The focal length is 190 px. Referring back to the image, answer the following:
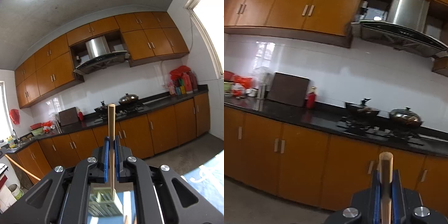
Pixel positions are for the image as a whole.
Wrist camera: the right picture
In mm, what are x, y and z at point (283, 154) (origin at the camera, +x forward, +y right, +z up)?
(1473, -442, -330)

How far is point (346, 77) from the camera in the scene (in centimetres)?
193.2

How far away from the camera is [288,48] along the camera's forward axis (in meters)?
2.00

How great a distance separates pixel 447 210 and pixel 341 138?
119.3 centimetres

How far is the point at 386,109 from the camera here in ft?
6.24

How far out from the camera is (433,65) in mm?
1756

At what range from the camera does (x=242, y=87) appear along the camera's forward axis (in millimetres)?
1940

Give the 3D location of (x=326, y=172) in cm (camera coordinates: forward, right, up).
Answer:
(144.2, -8.6, -47.5)

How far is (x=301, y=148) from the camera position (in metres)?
1.44

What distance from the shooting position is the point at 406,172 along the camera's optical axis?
4.445 ft

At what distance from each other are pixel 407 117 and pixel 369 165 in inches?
20.54

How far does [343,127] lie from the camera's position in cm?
149.8

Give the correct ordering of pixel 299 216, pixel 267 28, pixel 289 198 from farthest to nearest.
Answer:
pixel 267 28
pixel 289 198
pixel 299 216

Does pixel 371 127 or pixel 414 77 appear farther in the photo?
pixel 414 77

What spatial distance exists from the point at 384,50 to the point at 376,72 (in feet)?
0.82

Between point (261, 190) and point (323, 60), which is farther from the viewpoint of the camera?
point (323, 60)

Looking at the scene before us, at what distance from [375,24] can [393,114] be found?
78.7 cm
